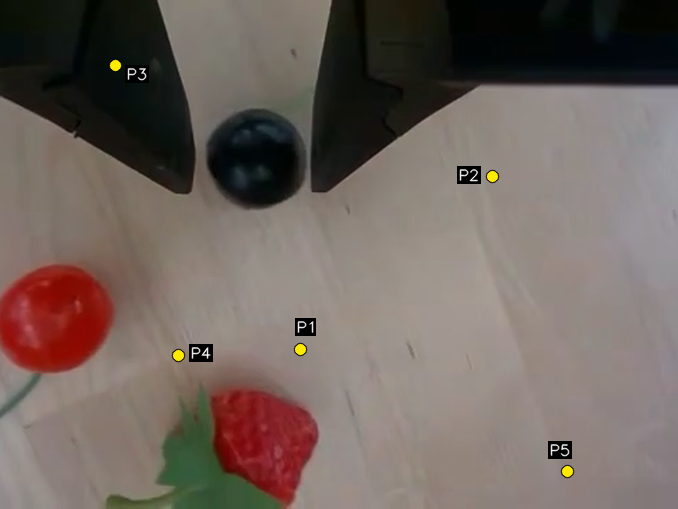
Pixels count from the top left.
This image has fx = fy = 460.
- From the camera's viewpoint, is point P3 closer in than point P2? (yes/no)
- Yes
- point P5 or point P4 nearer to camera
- Point P4
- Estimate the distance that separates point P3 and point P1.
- Roughly 8.5 centimetres
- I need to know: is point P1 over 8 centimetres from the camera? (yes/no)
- Yes
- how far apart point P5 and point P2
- Roughly 9.8 centimetres
